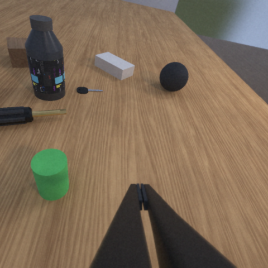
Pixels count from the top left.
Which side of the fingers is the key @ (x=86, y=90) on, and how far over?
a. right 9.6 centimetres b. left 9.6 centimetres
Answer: b.
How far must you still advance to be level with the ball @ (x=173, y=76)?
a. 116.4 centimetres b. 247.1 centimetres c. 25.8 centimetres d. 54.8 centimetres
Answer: c.
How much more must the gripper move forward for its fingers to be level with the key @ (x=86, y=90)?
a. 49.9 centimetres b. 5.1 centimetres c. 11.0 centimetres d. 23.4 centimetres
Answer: d.
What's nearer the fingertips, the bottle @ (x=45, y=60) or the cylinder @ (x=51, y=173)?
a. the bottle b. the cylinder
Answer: b.
